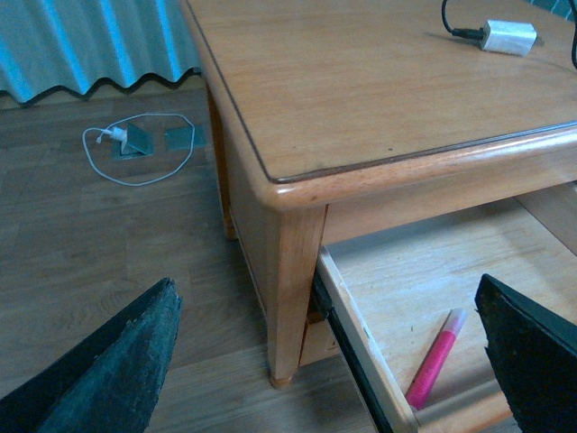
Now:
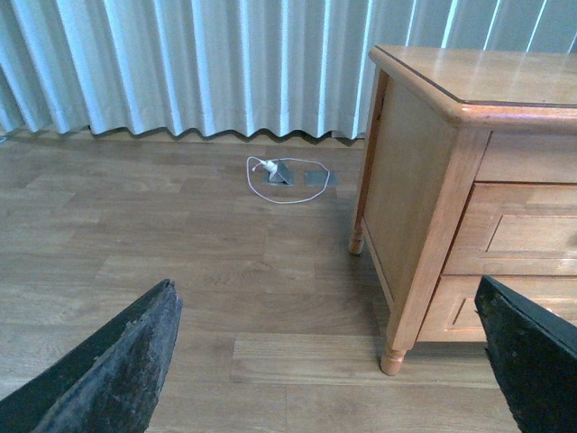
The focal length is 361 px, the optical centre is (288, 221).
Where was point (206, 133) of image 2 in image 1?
[21, 97]
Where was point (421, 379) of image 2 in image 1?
[314, 383]
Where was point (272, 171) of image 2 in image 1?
[123, 141]
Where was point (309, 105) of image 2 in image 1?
[153, 42]
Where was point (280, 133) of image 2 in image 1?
[126, 83]
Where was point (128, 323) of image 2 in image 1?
on the gripper
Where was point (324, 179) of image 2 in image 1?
[189, 138]
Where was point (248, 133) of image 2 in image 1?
[82, 90]
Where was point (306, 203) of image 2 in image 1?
[170, 178]
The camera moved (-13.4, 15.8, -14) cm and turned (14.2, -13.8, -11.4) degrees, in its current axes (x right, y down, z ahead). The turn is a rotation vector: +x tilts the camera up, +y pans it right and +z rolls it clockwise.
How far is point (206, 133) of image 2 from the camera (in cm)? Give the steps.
Same point in image 1: (21, 97)
Lens distortion: small
Without the rotation = (21, 97) rotated by (-14.2, 13.8, 11.4) degrees = (163, 166)
Shift in x = 163 - 206 = -43 px
Pixels from centre = 163 - 288 = -125 px
Depth = (focal length × move right - pixels from centre × move ahead) / shift = (361 × (-13.4) - (-125) × (-14)) / (-43) = (-4837.4 - 1750) / (-43) = -6587.4 / (-43) = 153.2 cm
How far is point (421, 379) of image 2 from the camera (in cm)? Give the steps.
Same point in image 1: (314, 383)
Lens distortion: small
Without the rotation = (314, 383) rotated by (-14.2, 13.8, 11.4) degrees = (366, 529)
Shift in y = 529 - 379 = 150 px
Pixels from centre = 529 - 221 = 308 px
Depth = (focal length × move down - pixels from centre × move ahead) / shift = (361 × 15.8 - 308 × (-14)) / 150 = (5703.8 - (-4312)) / 150 = 10015.8 / 150 = 66.8 cm
